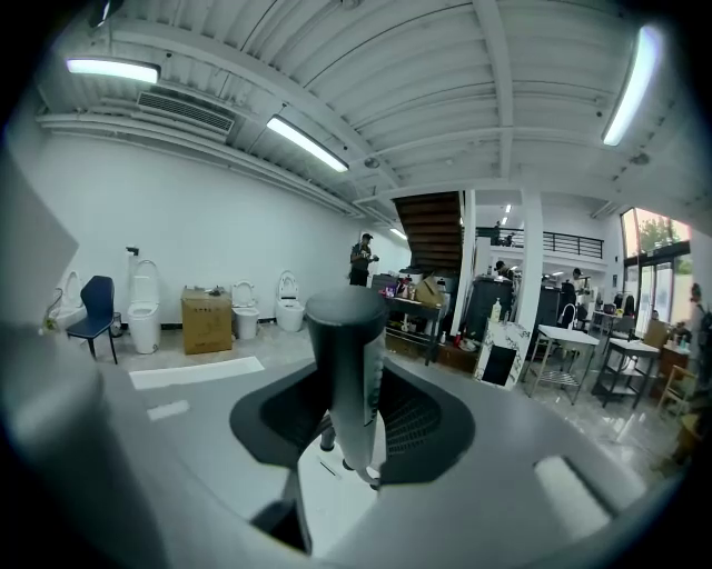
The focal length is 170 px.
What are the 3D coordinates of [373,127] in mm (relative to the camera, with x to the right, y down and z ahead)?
(231, -1856, 1629)

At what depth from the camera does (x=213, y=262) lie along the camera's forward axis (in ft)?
6.976

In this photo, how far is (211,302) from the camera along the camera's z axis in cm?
157.4

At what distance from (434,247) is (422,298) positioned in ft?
6.767

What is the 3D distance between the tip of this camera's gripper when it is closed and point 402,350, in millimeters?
2754

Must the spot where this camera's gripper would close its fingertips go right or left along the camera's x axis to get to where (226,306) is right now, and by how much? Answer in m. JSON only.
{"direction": "left", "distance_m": 1.492}

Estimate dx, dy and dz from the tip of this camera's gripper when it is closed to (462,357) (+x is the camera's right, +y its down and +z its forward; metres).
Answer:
(1.497, 1.023, 1.867)

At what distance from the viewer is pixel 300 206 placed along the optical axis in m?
3.199

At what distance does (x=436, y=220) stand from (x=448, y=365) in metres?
2.709

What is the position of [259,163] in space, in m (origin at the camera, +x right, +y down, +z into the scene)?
(-1.413, -1.734, 2.036)

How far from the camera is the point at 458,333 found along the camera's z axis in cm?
213.2

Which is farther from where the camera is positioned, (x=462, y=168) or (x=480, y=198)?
(x=480, y=198)

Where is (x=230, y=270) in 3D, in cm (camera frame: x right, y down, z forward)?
(-198.3, -14.4, 235.7)

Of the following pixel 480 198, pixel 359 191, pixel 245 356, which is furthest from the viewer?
pixel 480 198

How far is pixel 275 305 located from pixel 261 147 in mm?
2766

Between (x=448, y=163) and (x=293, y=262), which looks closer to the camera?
(x=448, y=163)

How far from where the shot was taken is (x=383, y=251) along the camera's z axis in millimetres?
5838

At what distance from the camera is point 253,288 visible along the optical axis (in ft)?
8.111

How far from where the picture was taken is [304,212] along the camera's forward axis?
3.273m

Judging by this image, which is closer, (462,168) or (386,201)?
(462,168)

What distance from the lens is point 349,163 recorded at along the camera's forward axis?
2295 mm

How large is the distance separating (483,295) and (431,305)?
82.5 centimetres

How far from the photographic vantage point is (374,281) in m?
3.114

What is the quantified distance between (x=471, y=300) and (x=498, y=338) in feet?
3.176

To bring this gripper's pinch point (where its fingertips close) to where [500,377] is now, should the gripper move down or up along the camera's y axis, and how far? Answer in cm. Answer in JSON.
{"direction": "down", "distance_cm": 99.7}

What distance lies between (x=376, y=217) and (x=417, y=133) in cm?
250.8

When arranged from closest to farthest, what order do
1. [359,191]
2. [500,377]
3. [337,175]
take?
[500,377]
[337,175]
[359,191]
